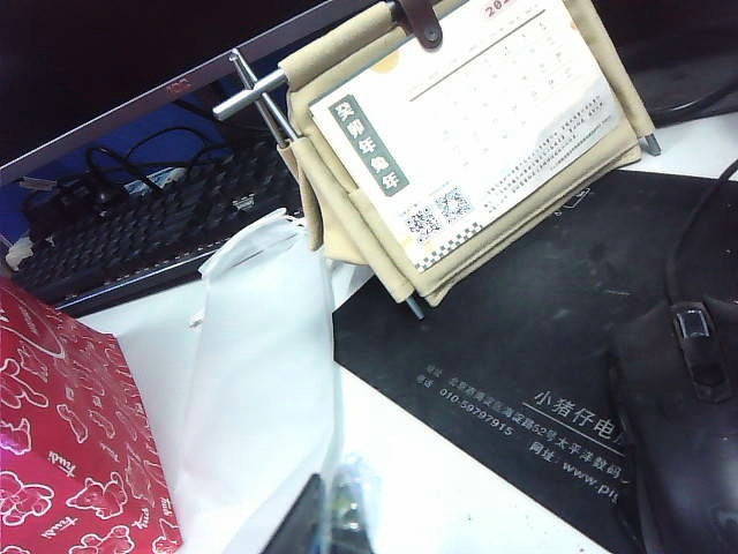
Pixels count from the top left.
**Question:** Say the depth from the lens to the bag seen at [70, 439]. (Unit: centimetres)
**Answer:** Approximately 23.2 cm.

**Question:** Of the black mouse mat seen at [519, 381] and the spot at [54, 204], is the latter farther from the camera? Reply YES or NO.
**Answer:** YES.

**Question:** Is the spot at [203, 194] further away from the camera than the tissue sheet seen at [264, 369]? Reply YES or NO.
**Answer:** YES.

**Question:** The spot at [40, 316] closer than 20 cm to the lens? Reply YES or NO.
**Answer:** NO.

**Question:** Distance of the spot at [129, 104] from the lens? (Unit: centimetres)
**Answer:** The depth is 46.0 cm.

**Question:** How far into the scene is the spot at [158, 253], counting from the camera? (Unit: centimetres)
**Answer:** I'd say 46.8 cm.

